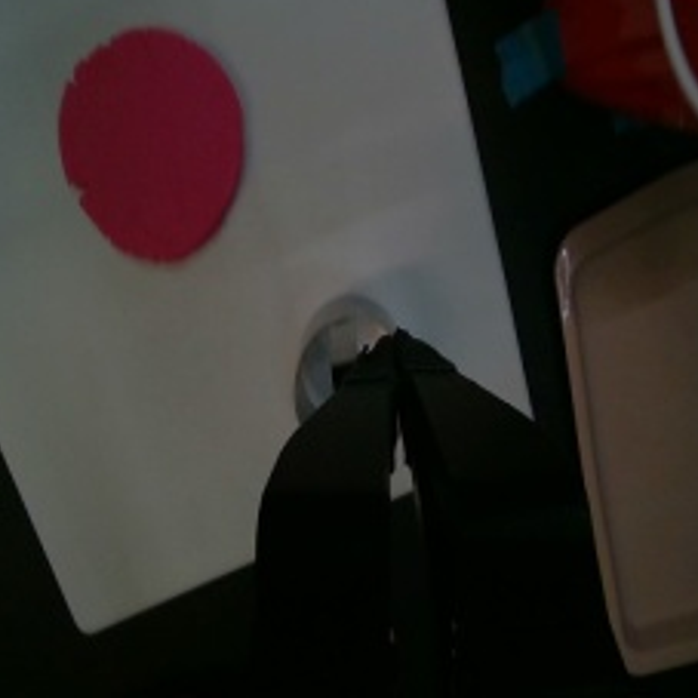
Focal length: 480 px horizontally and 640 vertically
How broad is the red dough disc at (152, 146) (cm)? Answer in JSON. -> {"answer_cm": 8.5}
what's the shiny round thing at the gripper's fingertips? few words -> a metal ring, maybe a cutter
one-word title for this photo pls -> Cutting
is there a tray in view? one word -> Yes
